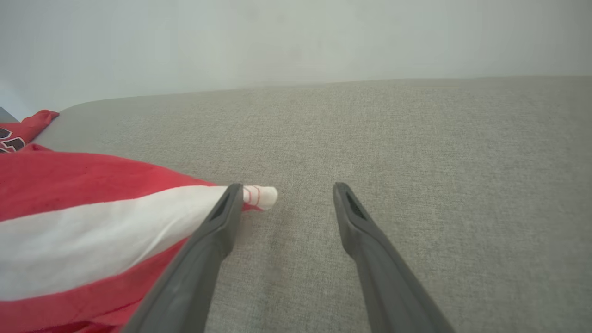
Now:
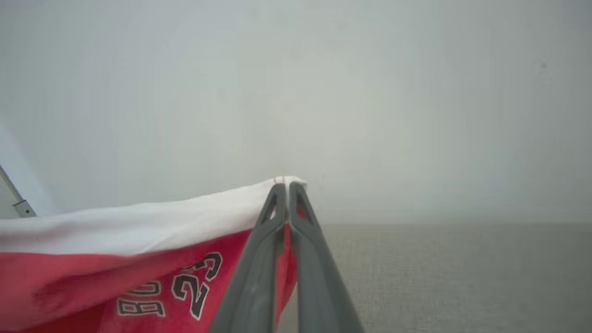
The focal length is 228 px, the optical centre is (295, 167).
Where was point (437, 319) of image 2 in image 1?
[485, 187]
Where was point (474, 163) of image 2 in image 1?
[527, 21]
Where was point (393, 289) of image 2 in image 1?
[427, 155]
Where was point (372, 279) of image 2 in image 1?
[398, 146]
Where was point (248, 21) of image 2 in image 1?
out of view
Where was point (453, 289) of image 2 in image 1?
[505, 155]
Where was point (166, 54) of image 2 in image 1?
out of view
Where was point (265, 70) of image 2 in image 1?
out of view
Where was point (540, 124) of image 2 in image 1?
out of view
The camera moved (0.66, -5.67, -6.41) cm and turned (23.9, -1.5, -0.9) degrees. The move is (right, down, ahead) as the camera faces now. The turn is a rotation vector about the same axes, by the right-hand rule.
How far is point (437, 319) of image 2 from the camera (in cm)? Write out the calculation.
In image 1: (485, 187)
Lens distortion: small
Without the rotation = (485, 187) rotated by (-23.9, 1.5, 0.9) degrees = (523, 299)
Disparity in x = 523 − 437 = 86 px
Pixels from centre = 523 − 295 = 228 px
Depth = (focal length × move right − pixels from centre × move ahead) / disparity = (228 × 0.66 − 228 × (-6.41)) / 86 = (150.48 − (-1461.48)) / 86 = 1611.96 / 86 = 18.7 cm
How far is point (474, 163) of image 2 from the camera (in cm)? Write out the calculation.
In image 1: (527, 21)
Lens distortion: too large to triangulate
Depth ≈ 39.9 cm
